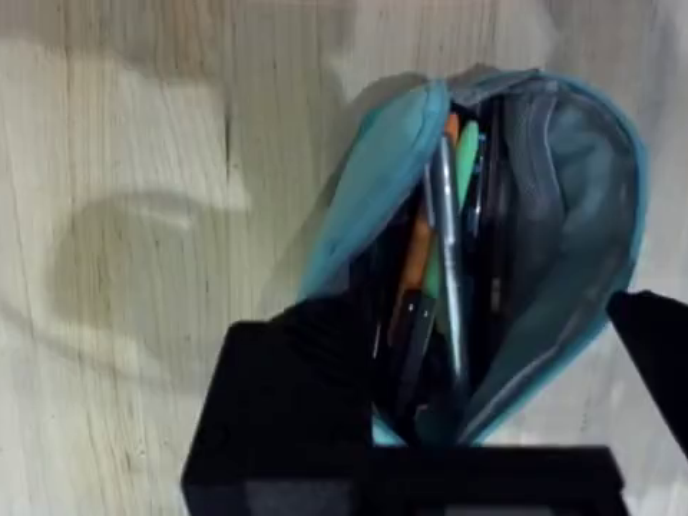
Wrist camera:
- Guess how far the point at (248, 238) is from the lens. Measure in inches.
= 10.4
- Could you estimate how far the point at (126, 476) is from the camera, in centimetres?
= 28.5
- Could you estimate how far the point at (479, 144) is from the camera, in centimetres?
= 24.4
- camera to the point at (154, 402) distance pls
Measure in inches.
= 10.9
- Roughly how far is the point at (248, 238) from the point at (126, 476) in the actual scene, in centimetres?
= 14.5
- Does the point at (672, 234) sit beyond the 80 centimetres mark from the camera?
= No
